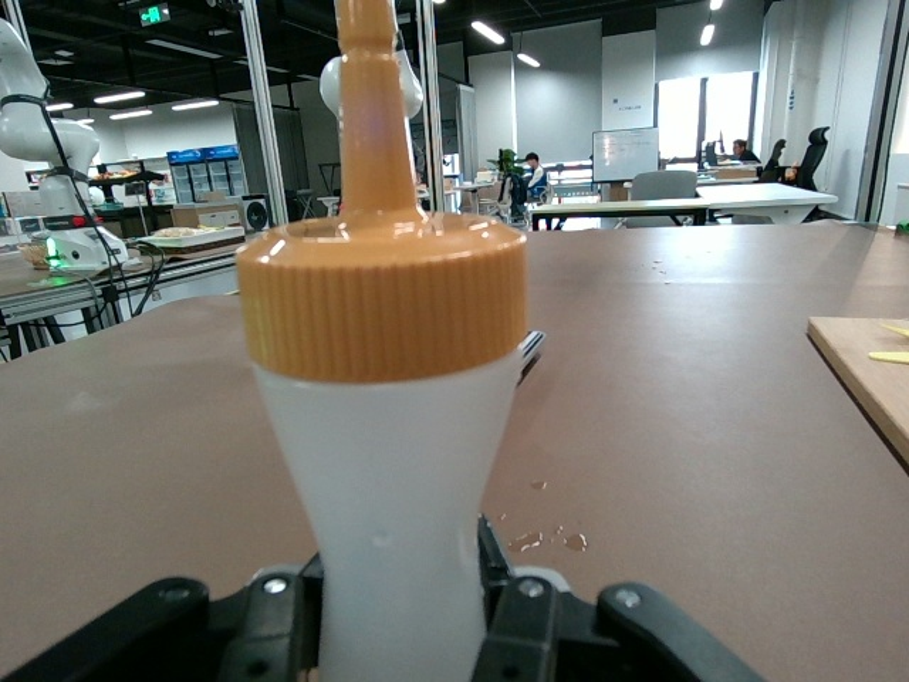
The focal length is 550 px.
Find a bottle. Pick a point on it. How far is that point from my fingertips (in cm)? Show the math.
Where the fingertips would meet: pixel (421, 543), depth ~ 16.4 cm
Bottle: pixel (384, 309), depth ~ 9.0 cm
Forward = object depth - fingertip depth = 9.0 - 16.4 = -7.4 cm
Right of the fingertips ~ -0.1 cm
Down from the fingertips ~ -6.5 cm
Straight-line distance = sqrt(forward**2 + right**2 + down**2) = sqrt((-7.4)**2 + (-0.1)**2 + (-6.5)**2) = 9.8 cm
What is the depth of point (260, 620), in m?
0.10
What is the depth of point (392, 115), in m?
0.10
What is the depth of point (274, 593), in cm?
11.3
